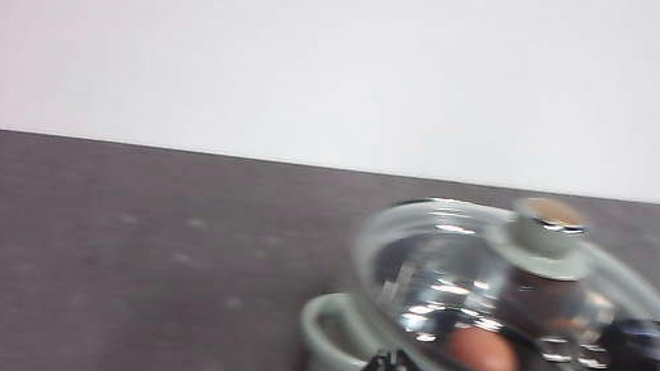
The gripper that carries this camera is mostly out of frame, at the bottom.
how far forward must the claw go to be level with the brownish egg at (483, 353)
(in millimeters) To be level with the brownish egg at (483, 353), the gripper must still advance 252 millimeters.
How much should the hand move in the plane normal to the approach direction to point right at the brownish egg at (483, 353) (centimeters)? In the gripper's own frame, pointing the fingers straight at the brownish egg at (483, 353) calls for a shift of 6.6 centimeters to the right and 14.3 centimeters down.
